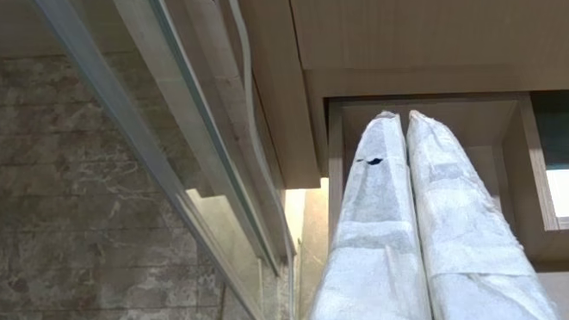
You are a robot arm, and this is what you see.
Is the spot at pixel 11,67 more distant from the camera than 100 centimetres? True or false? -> true
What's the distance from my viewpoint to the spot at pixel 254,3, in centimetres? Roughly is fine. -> 59 centimetres, roughly.
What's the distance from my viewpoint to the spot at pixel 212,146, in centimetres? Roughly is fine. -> I'd estimate 64 centimetres.
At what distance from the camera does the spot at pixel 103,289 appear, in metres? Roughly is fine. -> That's 1.07 metres.
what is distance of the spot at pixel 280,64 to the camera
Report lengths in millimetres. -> Around 664 millimetres.
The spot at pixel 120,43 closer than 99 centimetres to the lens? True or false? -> true
